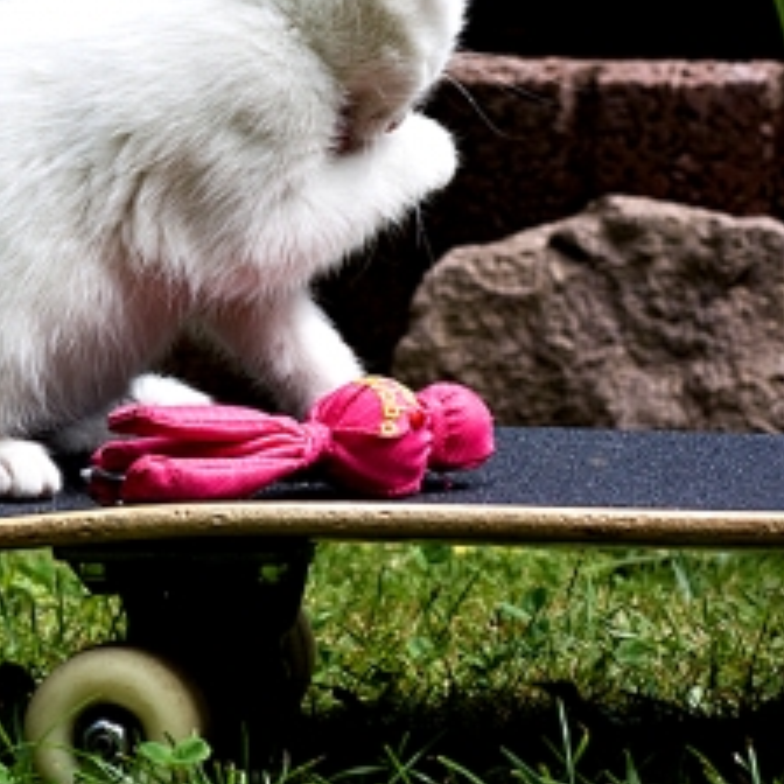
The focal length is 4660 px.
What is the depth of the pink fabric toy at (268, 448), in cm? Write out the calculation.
Edges: (92, 456), (495, 443)
Real size ≈ 13.2 cm
Size in pixels = √((495 - 92)² + (456 - 443)²) = 403 px
Depth = focal length × real size / size in pixels = 4660 × 13.2 / 403 = 152.6 cm
